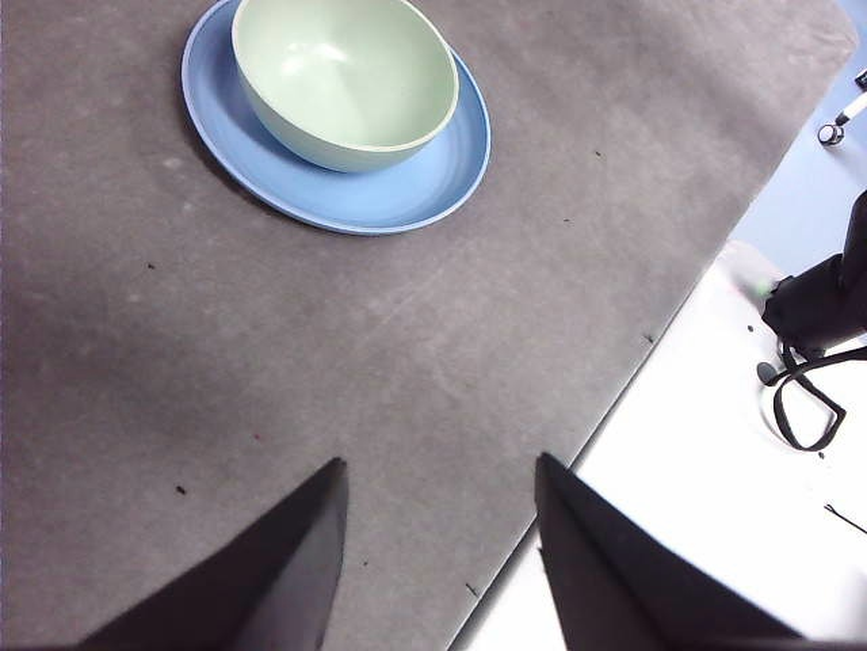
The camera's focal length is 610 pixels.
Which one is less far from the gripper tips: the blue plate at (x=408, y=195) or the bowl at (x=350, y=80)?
the blue plate
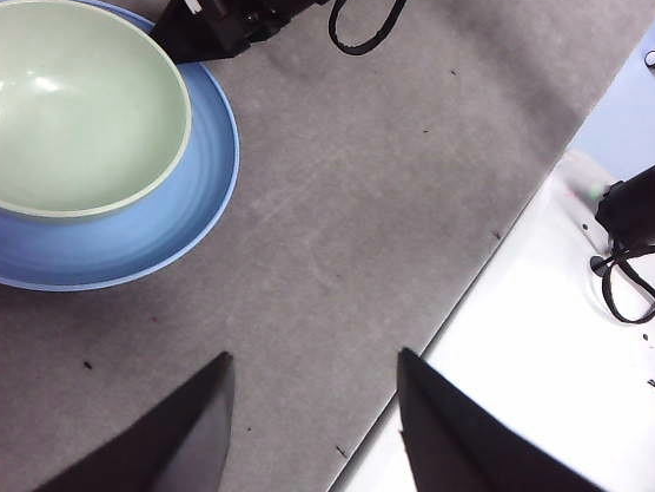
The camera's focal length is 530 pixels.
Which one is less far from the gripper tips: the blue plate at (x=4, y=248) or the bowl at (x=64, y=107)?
the blue plate
